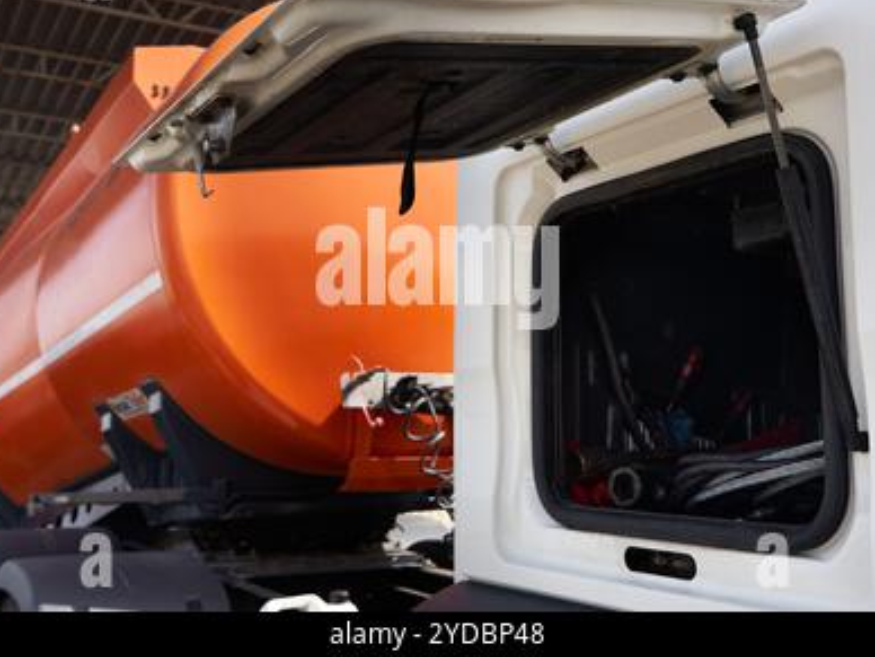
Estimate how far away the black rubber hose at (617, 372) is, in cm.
208.0
